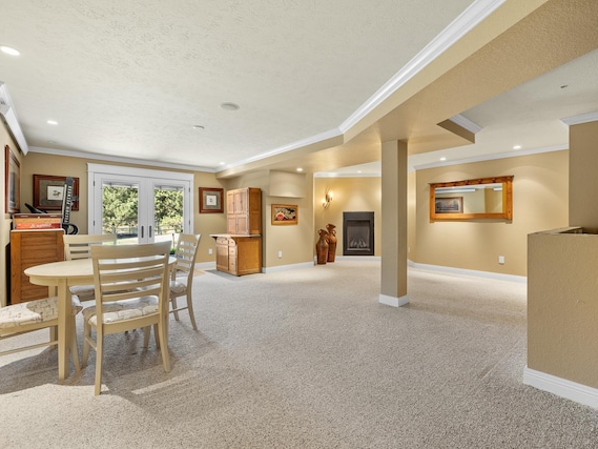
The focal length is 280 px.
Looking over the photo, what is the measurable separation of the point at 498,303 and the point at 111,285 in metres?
4.50

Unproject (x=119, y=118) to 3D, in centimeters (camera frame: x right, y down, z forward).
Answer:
(-226, -134, 365)

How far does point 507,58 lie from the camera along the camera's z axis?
1758 millimetres

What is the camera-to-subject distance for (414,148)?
13.7 ft

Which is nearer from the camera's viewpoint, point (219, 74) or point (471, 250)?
point (219, 74)

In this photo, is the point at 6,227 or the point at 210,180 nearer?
the point at 6,227

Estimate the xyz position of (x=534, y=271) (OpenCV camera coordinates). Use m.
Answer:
(1.68, 0.34, 1.97)

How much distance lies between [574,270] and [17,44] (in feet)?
13.8

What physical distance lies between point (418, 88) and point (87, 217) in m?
6.17

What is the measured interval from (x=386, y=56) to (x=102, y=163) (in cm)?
583

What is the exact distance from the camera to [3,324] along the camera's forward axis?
1.94m

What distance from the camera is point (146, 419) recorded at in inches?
66.3

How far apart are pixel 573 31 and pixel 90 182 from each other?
691 cm

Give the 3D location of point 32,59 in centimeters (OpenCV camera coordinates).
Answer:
(-214, -132, 234)

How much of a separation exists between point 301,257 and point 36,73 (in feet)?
17.6

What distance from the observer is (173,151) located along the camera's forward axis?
5428 millimetres

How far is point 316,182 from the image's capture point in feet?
26.0

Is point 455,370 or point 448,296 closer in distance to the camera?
point 455,370

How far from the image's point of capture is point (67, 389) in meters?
1.99

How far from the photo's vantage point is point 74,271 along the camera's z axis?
222 cm

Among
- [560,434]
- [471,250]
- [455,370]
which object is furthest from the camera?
[471,250]

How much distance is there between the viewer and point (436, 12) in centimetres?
171

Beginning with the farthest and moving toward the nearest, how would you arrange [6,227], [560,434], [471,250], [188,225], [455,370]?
1. [188,225]
2. [471,250]
3. [6,227]
4. [455,370]
5. [560,434]
